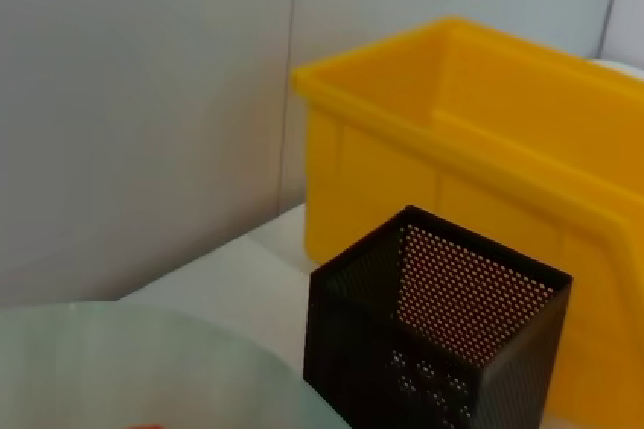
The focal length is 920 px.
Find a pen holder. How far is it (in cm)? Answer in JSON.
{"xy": [431, 346], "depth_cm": 31.5}
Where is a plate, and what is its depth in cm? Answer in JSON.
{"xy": [20, 391], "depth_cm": 39.8}
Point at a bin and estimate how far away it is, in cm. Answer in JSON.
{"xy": [506, 193], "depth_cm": 40.9}
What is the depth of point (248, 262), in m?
0.54
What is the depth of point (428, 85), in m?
0.56
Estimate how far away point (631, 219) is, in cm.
50.0
